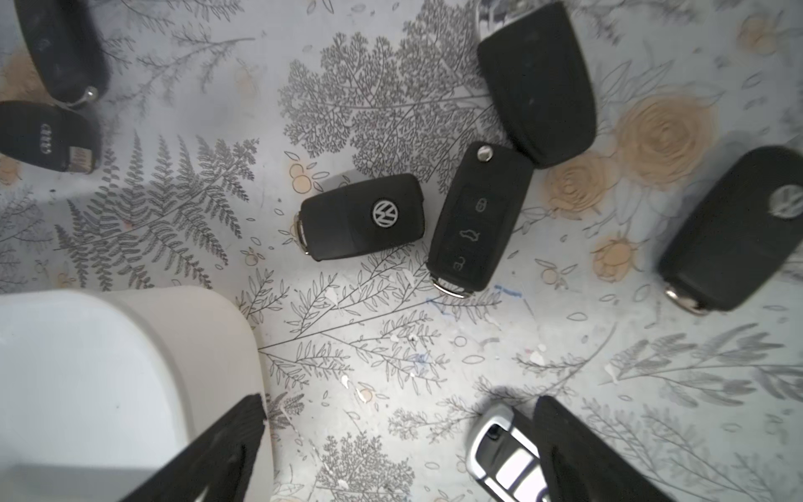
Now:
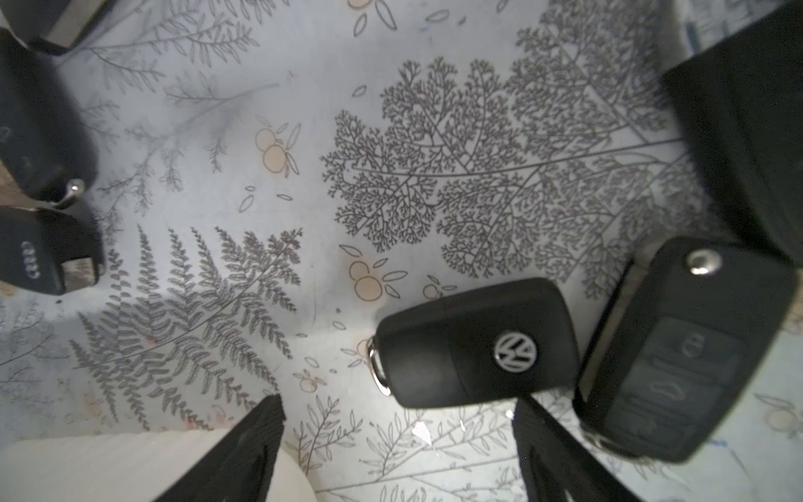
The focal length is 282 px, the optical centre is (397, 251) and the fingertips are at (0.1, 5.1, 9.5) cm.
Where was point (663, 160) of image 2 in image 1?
[481, 106]
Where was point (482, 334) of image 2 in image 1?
[365, 201]
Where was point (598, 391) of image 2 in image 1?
[433, 241]
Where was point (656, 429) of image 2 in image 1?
[465, 262]
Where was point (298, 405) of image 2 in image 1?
[242, 276]
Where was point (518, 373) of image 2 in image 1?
[386, 228]
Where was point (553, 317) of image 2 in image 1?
[409, 192]
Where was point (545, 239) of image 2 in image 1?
[416, 153]
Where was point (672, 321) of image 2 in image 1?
[470, 189]
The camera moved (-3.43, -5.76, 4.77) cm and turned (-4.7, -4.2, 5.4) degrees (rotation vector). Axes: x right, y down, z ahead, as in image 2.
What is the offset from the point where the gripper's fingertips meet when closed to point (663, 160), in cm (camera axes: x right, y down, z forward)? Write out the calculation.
Match in image 1: (481, 106)
Lens distortion: small
With the camera's turn undone = (481, 106) rotated by (4.7, 4.2, -5.4) degrees = (492, 62)
Disparity in x = 492 - 663 = -171 px
Pixels from centre = 492 - 397 = 95 px
Depth = (focal length * move right - pixels from centre * move ahead) / disparity = (282 * (-3.43) - 95 * 4.77) / (-171) = (-967.26 - 453.15) / (-171) = -1420.41 / (-171) = 8.3 cm
Right of the camera ~ 7.9 cm
Down from the camera ~ -2.5 cm
From the fingertips = (right, down, depth) - fingertips = (7.9, -2.5, 8.3) - (0.1, 5.1, 9.5) = (7.8, -7.6, -1.2) cm
Between the fingers? no
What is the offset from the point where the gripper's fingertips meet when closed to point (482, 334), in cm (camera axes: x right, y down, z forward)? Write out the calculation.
Match in image 1: (365, 201)
Lens distortion: small
With the camera's turn undone = (365, 201) rotated by (4.7, 4.2, -5.4) degrees = (380, 179)
Disparity in y = 179 - 334 = -155 px
Pixels from centre = 179 - 251 = -72 px
Depth = (focal length * move down - pixels from centre * move ahead) / disparity = (282 * (-5.76) - (-72) * 4.77) / (-155) = (-1624.32 - (-343.44)) / (-155) = -1280.88 / (-155) = 8.3 cm
Right of the camera = (x - centre x) * depth / focal length = (482 - 397) * 8.3 / 282 = 2.5 cm
Down from the camera = (y - centre y) * depth / focal length = (334 - 251) * 8.3 / 282 = 2.4 cm
From the fingertips = (right, down, depth) - fingertips = (2.5, 2.4, 8.3) - (0.1, 5.1, 9.5) = (2.4, -2.7, -1.2) cm
Between the fingers? no
